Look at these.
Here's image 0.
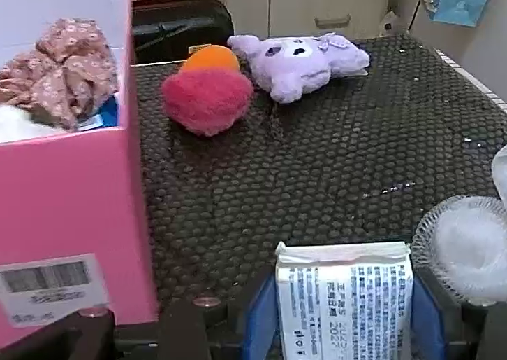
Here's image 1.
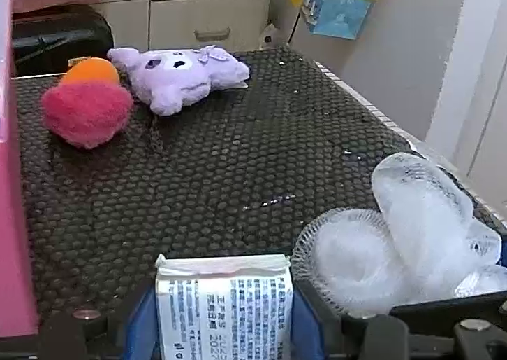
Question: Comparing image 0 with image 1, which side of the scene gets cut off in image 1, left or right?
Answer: left

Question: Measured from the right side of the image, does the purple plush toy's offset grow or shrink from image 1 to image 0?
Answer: shrink

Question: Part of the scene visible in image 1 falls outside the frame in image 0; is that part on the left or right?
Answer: right

